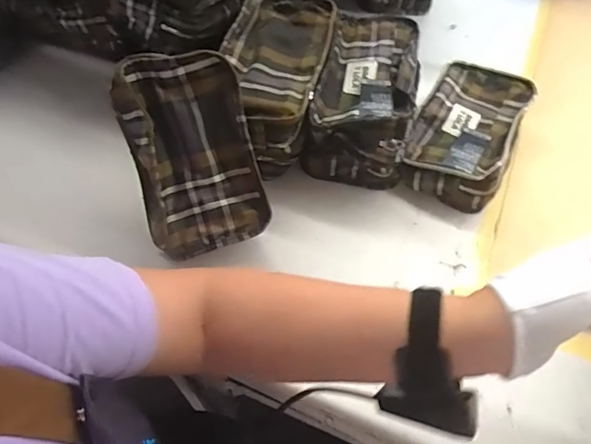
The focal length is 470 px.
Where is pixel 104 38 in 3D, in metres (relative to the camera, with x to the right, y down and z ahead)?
(-0.255, -0.245, 0.629)

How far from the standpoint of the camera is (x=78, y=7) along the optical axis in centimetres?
59.3

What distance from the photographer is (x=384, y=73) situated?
565 mm

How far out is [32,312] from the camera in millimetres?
255

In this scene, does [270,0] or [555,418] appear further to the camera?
[270,0]

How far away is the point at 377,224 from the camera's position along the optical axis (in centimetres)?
54.8

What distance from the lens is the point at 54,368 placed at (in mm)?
265

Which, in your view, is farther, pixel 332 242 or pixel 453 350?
pixel 332 242

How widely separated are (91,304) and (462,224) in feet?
1.381

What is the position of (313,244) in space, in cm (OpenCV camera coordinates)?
(2.0, 2.5, 53.4)

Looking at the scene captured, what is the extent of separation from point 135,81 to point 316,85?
188 millimetres

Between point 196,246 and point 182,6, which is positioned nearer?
point 196,246

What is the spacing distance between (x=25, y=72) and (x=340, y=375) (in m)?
0.635

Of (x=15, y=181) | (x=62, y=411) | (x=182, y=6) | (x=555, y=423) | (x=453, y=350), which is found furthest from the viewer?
(x=15, y=181)

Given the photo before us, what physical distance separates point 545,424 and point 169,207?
40.9cm

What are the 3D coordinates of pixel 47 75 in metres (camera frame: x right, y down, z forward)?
(-0.361, -0.212, 0.686)

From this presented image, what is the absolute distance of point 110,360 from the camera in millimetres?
292

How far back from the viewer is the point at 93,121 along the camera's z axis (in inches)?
25.24

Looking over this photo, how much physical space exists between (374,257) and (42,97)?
0.506m

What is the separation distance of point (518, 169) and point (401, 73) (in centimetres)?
20.3

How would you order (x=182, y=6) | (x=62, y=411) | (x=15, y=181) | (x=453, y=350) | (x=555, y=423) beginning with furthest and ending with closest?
(x=15, y=181), (x=182, y=6), (x=555, y=423), (x=453, y=350), (x=62, y=411)

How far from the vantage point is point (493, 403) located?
43.7 centimetres

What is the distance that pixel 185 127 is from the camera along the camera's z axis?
0.460 m
